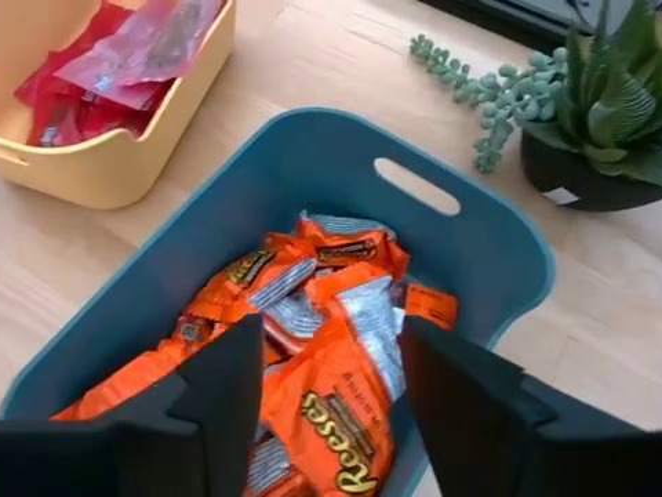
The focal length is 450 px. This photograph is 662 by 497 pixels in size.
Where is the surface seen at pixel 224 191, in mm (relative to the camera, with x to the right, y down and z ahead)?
(-50, -26, 205)

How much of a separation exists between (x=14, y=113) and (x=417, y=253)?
0.284m

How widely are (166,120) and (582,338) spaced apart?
0.269m

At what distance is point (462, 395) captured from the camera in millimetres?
78

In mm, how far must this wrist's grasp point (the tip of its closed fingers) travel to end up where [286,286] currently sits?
121

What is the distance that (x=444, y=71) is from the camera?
0.335 meters

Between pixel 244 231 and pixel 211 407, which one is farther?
pixel 244 231

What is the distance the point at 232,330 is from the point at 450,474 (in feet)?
0.161

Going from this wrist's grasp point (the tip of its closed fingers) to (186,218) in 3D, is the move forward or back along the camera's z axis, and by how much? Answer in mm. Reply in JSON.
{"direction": "forward", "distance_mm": 82}

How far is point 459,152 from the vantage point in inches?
12.36

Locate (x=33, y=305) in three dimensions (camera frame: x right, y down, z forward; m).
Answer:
(-0.170, 0.033, 0.242)

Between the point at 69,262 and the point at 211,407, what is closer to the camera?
the point at 211,407

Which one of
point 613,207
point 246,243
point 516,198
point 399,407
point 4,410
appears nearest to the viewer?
point 4,410

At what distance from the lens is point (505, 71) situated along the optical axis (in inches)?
11.52

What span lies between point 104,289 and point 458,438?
0.146 m

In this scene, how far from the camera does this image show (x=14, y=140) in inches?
11.14

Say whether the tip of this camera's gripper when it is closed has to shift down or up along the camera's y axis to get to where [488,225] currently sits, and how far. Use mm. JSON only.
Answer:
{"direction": "up", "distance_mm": 29}

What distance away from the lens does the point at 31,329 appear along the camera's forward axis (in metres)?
0.236

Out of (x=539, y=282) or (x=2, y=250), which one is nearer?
(x=539, y=282)

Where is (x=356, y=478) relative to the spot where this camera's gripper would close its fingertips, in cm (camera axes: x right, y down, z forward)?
(0.9, 7.6, 7.7)

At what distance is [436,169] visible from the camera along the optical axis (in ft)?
0.682

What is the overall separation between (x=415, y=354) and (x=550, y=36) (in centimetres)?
34.7

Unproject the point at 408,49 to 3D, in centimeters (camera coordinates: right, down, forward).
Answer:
(6.0, -15.4, 35.4)

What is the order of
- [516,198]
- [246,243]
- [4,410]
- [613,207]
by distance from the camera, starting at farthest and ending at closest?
[516,198], [613,207], [246,243], [4,410]

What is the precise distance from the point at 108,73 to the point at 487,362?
290mm

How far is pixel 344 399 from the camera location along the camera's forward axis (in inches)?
7.74

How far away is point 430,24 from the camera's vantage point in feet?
1.206
